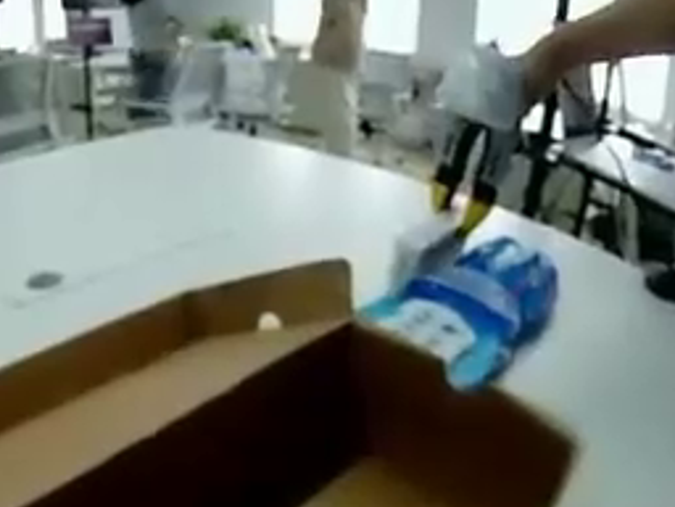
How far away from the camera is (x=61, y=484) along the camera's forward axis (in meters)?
0.180

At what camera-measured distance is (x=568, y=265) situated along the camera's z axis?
751 millimetres

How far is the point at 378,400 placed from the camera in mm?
334

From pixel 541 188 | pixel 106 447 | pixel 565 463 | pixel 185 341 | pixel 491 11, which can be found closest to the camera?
pixel 106 447

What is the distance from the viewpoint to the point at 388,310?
466 millimetres

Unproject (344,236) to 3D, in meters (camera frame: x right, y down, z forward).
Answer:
(0.009, -0.022, 0.712)

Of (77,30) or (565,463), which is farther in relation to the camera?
(77,30)

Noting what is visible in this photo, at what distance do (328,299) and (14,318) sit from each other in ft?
1.006

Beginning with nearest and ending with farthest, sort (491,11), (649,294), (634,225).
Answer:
(649,294)
(634,225)
(491,11)

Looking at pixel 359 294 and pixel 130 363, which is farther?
pixel 359 294

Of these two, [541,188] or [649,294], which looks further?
[541,188]

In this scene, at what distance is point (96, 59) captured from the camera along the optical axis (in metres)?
3.329

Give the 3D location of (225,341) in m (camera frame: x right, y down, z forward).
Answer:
(-0.078, 0.062, 0.380)

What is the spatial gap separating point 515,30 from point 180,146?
12.919ft

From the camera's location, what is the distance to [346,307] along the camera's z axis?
340mm

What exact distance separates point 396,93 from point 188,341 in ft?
14.450

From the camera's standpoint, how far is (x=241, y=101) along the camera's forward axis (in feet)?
10.447

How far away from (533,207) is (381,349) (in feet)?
3.123

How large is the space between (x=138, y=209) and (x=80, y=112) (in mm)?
3529

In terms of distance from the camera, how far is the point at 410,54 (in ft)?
15.326

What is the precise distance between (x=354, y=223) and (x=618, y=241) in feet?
5.146

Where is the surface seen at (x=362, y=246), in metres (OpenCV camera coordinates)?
(0.031, -0.008, 0.690)

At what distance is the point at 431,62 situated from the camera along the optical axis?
4.622 meters
